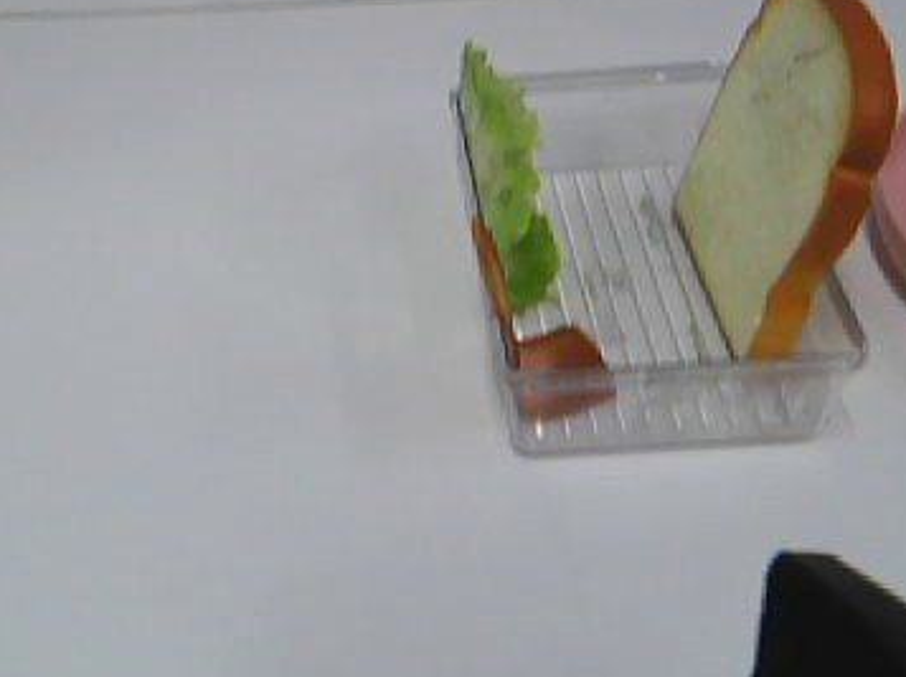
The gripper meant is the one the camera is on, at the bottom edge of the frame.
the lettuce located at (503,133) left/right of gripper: right
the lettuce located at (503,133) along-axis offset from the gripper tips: 40.0 centimeters
